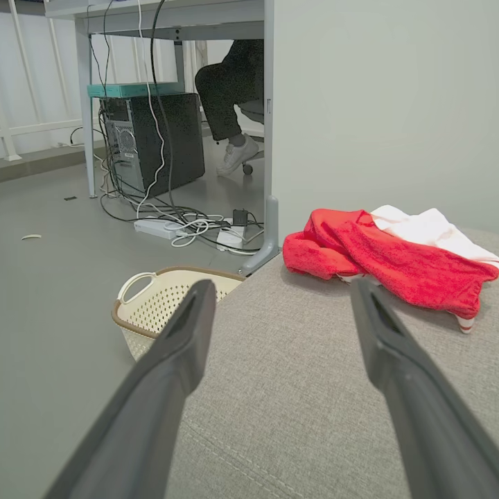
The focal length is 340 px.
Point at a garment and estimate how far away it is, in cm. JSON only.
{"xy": [227, 80], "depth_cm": 166.6}
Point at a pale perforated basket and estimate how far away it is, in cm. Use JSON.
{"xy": [141, 312], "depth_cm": 73.0}
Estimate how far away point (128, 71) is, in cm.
203.2
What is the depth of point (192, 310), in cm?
9.0
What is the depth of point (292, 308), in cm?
33.8
